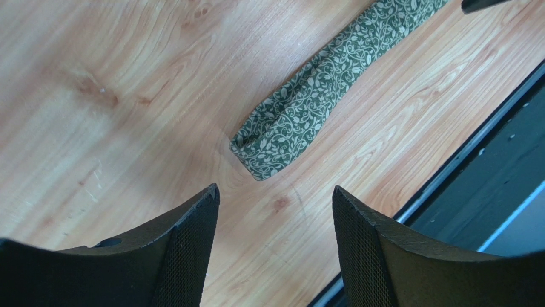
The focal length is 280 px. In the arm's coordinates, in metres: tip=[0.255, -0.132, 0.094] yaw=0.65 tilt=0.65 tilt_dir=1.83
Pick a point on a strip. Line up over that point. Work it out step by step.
Strip: at (275, 135)
Where the gripper would land: (255, 163)
Gap right in the picture: about 0.013 m
Gap up in the picture: about 0.020 m
Picture right, in the arm's axes = (cos(yaw), sin(yaw)) = (cos(0.65), sin(0.65)) = (0.796, 0.605)
Picture up, in the arm's axes = (-sin(yaw), cos(yaw)) = (-0.605, 0.796)
Move = gap right * picture right + gap up * picture up = 0.013 * (0.796, 0.605) + 0.020 * (-0.605, 0.796) = (-0.002, 0.024) m
Target = tip + move = (0.255, -0.132) + (-0.002, 0.024) = (0.253, -0.108) m
Distance to move = sqrt((-0.002)^2 + 0.024^2) = 0.024 m
Lined up before moving (within 0.02 m)? 0.024 >= 0.02, so no
